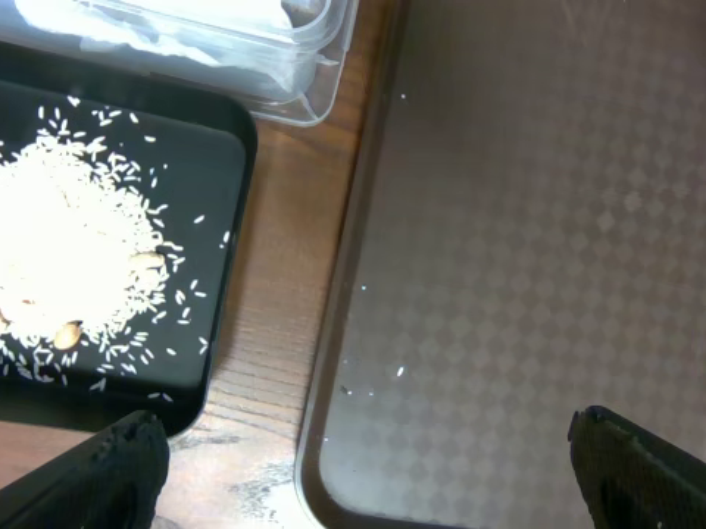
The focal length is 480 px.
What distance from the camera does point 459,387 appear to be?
12.12 inches

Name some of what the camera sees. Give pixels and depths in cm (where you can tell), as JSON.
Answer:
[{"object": "black tray", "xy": [193, 304], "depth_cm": 28.9}, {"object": "clear tub", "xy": [311, 59]}]

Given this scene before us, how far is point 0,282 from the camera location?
0.28m

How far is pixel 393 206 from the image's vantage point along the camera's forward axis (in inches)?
12.02

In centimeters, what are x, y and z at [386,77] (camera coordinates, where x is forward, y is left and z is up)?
(30.6, -2.2, 12.0)

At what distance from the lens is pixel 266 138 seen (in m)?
0.30

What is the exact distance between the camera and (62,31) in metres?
0.25

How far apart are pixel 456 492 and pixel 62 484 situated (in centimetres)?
28.8

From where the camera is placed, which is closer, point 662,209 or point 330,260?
point 330,260

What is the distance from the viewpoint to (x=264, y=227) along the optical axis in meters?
0.30

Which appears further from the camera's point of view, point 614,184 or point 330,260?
point 614,184

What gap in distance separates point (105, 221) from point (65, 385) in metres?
0.10

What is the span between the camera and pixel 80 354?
0.28 meters

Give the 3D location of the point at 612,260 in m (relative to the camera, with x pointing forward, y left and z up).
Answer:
(0.323, -0.179, 0.003)

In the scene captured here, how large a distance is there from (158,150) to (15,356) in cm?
14.4

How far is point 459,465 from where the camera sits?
1.006 ft

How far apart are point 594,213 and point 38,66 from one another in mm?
353
